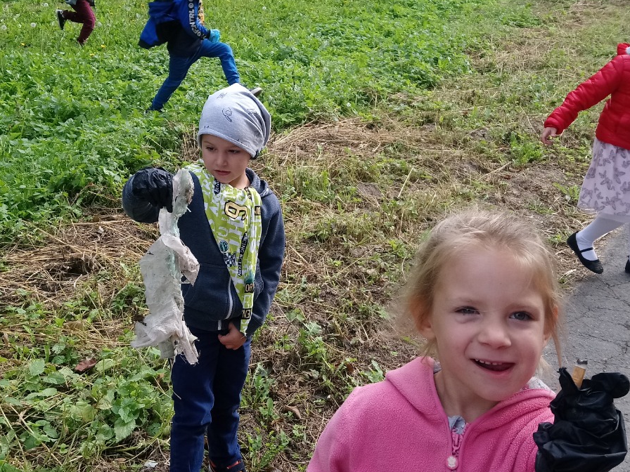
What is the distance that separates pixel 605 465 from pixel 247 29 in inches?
429

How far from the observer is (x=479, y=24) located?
12.9 metres

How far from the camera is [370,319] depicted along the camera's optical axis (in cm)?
453

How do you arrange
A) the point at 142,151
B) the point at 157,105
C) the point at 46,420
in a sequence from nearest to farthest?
the point at 46,420
the point at 142,151
the point at 157,105

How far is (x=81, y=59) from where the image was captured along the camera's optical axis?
29.3 feet

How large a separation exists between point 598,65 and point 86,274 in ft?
26.7

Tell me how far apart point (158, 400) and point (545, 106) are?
6275mm

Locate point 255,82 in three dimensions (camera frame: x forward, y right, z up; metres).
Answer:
(8.47, -0.69, 1.76)

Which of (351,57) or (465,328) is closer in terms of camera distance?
(465,328)

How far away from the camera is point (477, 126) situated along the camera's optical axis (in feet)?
25.4

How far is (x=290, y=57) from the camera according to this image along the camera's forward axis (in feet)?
31.8

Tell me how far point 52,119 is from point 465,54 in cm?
624

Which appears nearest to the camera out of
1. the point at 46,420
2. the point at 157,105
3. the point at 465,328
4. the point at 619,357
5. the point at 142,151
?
the point at 465,328

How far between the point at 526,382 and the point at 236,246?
1.30 metres

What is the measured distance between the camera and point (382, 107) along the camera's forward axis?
8065 mm

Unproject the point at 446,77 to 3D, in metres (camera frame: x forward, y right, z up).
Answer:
(9.49, 1.63, 2.00)

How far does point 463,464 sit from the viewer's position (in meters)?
1.81

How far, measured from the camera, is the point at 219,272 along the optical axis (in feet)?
9.29

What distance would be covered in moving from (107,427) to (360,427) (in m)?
1.87

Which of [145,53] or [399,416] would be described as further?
[145,53]

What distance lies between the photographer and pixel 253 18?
12.3 meters

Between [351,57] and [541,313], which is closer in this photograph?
[541,313]

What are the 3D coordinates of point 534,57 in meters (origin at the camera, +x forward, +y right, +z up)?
(10.75, 3.05, 2.53)
